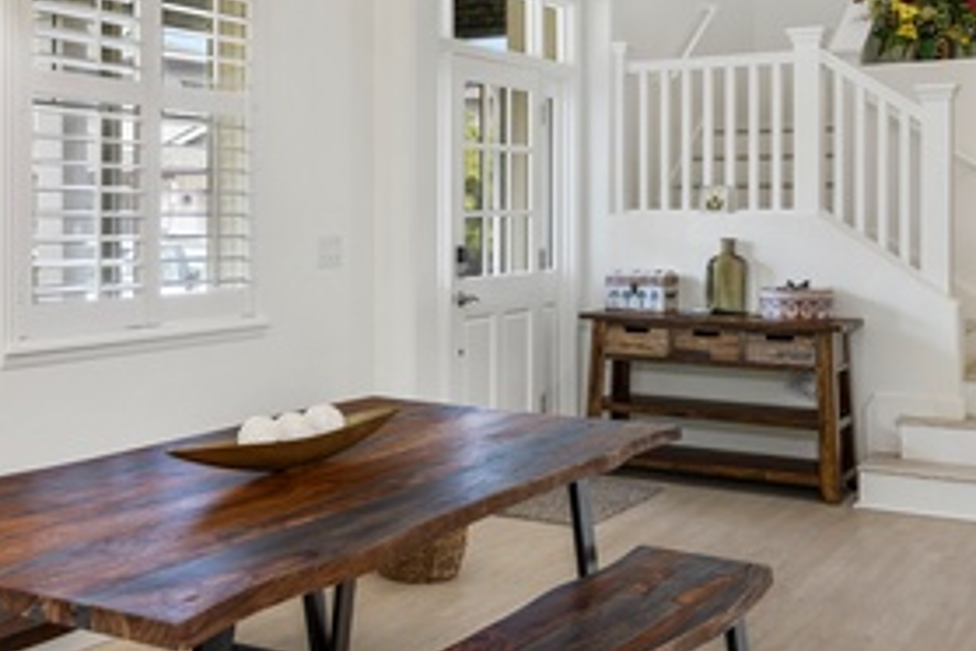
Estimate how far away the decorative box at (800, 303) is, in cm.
565.2
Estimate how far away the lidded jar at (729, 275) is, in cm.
599.8
